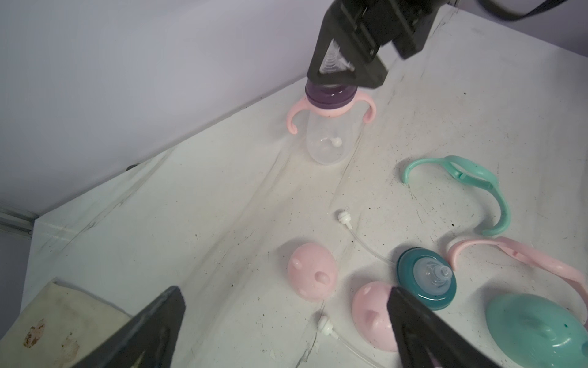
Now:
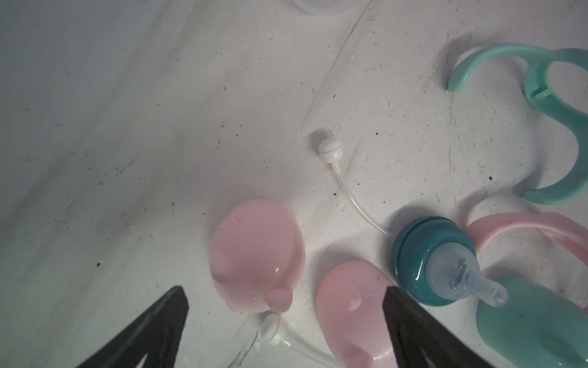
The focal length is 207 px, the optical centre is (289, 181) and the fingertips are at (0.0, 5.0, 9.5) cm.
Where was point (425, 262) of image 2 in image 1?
[411, 271]
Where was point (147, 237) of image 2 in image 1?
[255, 270]
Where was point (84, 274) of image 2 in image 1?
[225, 291]
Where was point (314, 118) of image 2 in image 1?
[334, 205]
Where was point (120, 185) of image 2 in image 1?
[246, 244]
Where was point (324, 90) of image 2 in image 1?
[337, 192]
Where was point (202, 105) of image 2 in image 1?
[282, 206]
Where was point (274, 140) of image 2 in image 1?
[316, 217]
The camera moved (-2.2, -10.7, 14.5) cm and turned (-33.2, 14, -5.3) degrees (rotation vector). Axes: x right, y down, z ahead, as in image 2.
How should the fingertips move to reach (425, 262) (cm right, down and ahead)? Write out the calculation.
Match in image 1: (411, 271)
Lens distortion: small
Without the rotation = (411, 271) rotated by (33.2, -14, 5.3) degrees = (341, 150)
Shift in y = 150 - 262 = -112 px
Pixels from centre = 150 - 181 = -31 px
Depth = (focal length × move down - pixels from centre × move ahead) / shift = (207 × (-10.7) - (-31) × 14.5) / (-112) = (-2214.9 - (-449.5)) / (-112) = -1765.4 / (-112) = 15.8 cm
Right of the camera ≈ 10.5 cm
Down from the camera ≈ 5.8 cm
From the fingertips = (right, down, depth) - fingertips = (10.5, 5.8, 15.8) - (0.0, 5.0, 9.5) = (10.5, 0.8, 6.3) cm
Between the fingers? no
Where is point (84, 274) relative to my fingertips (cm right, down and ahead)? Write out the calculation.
Match in image 1: (225, 291)
Lens distortion: small
Without the rotation = (225, 291) rotated by (33.2, -14, 5.3) degrees = (170, 158)
Shift in y = 158 - 274 = -116 px
Pixels from centre = 158 - 181 = -23 px
Depth = (focal length × move down - pixels from centre × move ahead) / shift = (207 × (-10.7) - (-23) × 14.5) / (-116) = (-2214.9 - (-333.5)) / (-116) = -1881.4 / (-116) = 16.2 cm
Right of the camera ≈ -16.0 cm
Down from the camera ≈ 6.8 cm
From the fingertips = (right, down, depth) - fingertips = (-16.0, 6.8, 16.2) - (0.0, 5.0, 9.5) = (-16.0, 1.8, 6.7) cm
Between the fingers? no
